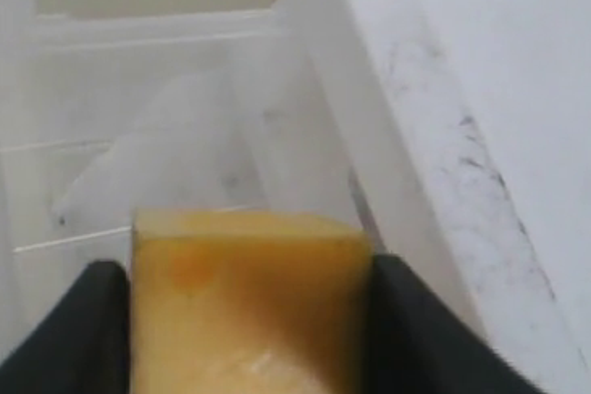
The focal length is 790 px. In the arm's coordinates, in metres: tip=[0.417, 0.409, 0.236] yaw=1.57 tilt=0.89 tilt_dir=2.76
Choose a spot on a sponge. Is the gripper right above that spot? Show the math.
Sponge: at (244, 380)
Going straight down, the gripper lands at: (241, 313)
Offset right in the picture: about -0.004 m
Offset up in the picture: about -0.010 m
Picture right, in the arm's axes = (cos(yaw), sin(yaw)) = (cos(1.57), sin(1.57)) = (0.001, 1.000)
Picture up, in the arm's axes = (-sin(yaw), cos(yaw)) = (-1.000, 0.001)
Move = offset right * picture right + offset up * picture up = -0.004 * (0.001, 1.000) + (-0.010) * (-1.000, 0.001) = (0.010, -0.004) m
Target = tip + move = (0.417, 0.409) + (0.010, -0.004) = (0.427, 0.405) m
Distance to move = sqrt(0.010^2 + (-0.004)^2) = 0.011 m
Lined up (within 0.02 m)? 0.011 < 0.02, so yes
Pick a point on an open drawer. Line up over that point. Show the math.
Open drawer: at (136, 138)
Going straight down, the gripper lands at: (241, 313)
Offset right in the picture: about 0.054 m, after correcting for the viewing angle (in raw pixels, the point is left of the landing spot)
Offset up in the picture: about 0.128 m
Picture right, in the arm's axes = (cos(yaw), sin(yaw)) = (cos(1.57), sin(1.57)) = (0.001, 1.000)
Picture up, in the arm's axes = (-sin(yaw), cos(yaw)) = (-1.000, 0.001)
Move = offset right * picture right + offset up * picture up = 0.054 * (0.001, 1.000) + 0.128 * (-1.000, 0.001) = (-0.128, 0.054) m
Target = tip + move = (0.417, 0.409) + (-0.128, 0.054) = (0.289, 0.463) m
Distance to move = sqrt((-0.128)^2 + 0.054^2) = 0.139 m
Lined up before moving (within 0.02 m)? 0.139 >= 0.02, so no
